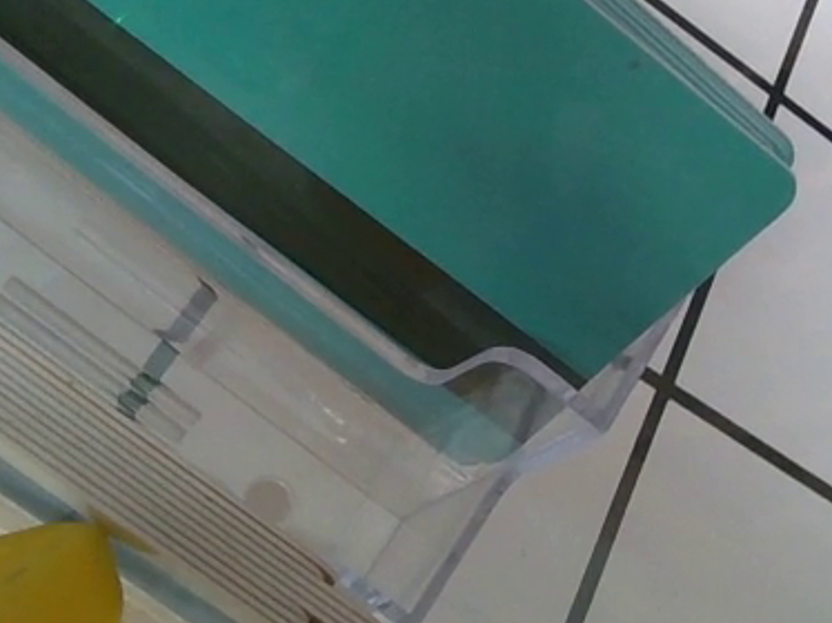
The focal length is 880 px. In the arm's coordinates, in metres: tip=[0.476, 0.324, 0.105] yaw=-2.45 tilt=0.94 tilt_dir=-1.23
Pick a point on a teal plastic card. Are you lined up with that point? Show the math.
Teal plastic card: pixel (330, 32)
Where the gripper would land, going straight down: (349, 589)
Error right in the picture ~ -0.031 m
Error up in the picture ~ 0.045 m
Picture right, in the arm's axes = (cos(yaw), sin(yaw)) = (cos(-2.45), sin(-2.45)) = (-0.770, -0.638)
Picture up, in the arm's axes = (-sin(yaw), cos(yaw)) = (0.638, -0.770)
Move = error right * picture right + error up * picture up = -0.031 * (-0.770, -0.638) + 0.045 * (0.638, -0.770) = (0.053, -0.015) m
Target = tip + move = (0.476, 0.324) + (0.053, -0.015) = (0.529, 0.309) m
Length of the move = sqrt(0.053**2 + (-0.015)**2) = 0.055 m
Lined up (within 0.02 m)? 0.055 >= 0.02, so no
